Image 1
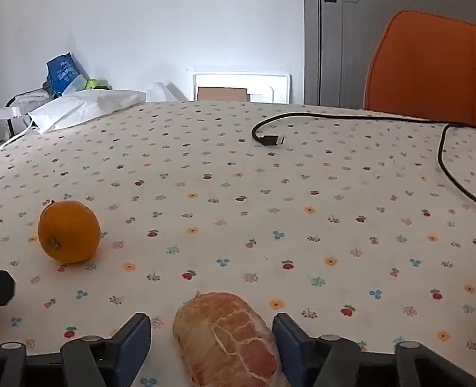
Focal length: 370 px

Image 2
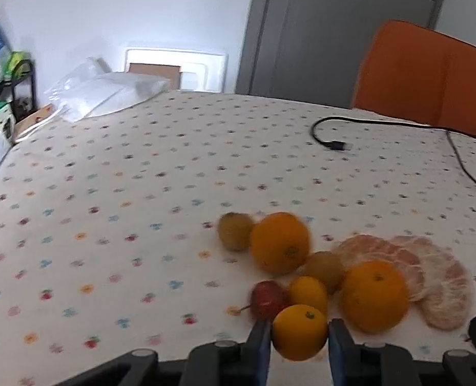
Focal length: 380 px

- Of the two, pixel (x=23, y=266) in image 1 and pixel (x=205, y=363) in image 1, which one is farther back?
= pixel (x=23, y=266) in image 1
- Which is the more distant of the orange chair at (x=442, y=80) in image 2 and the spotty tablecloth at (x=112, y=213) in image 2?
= orange chair
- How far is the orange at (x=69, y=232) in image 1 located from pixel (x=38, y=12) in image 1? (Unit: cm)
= 211.4
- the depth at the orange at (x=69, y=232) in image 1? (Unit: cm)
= 19.7
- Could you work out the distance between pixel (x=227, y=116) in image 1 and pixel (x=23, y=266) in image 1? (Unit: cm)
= 30.8
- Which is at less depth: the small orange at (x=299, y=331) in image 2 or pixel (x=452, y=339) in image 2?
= small orange at (x=299, y=331) in image 2
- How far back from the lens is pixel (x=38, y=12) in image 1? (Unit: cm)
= 170.2
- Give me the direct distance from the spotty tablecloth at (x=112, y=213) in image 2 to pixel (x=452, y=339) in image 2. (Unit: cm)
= 25.7
